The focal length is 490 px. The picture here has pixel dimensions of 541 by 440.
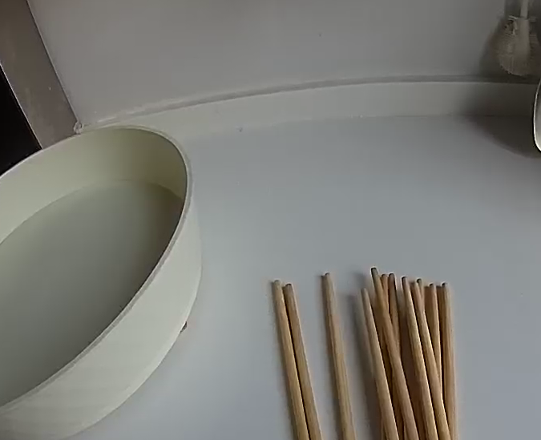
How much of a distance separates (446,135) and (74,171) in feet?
1.204

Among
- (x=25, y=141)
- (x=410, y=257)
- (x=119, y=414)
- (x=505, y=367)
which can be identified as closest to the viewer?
(x=505, y=367)

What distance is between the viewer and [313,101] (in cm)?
50.9

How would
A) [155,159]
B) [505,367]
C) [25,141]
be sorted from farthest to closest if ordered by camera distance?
[25,141]
[155,159]
[505,367]

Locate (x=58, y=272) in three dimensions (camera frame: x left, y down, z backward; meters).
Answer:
(0.186, 0.034, -0.403)

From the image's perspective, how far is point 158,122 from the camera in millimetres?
542

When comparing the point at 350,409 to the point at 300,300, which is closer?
the point at 350,409

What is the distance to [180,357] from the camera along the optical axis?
0.337 m

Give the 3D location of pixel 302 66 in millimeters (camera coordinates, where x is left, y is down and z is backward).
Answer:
(-26, -161, -496)

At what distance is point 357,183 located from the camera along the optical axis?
0.433m

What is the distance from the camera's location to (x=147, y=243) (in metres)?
0.398

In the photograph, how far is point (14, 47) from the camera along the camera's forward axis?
43.6 cm

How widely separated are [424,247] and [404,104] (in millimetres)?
196

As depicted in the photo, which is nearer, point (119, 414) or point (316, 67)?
point (119, 414)

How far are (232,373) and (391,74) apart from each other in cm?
33.9

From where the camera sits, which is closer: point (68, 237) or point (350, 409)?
point (350, 409)

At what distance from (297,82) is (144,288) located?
0.309 m

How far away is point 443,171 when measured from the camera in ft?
1.397

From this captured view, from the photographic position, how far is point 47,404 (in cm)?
25.8

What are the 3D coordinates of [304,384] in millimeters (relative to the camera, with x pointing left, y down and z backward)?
(-20, 102, -297)

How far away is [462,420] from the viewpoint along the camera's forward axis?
0.848 feet

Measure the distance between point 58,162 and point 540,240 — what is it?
0.443 metres

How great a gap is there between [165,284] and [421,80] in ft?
1.090
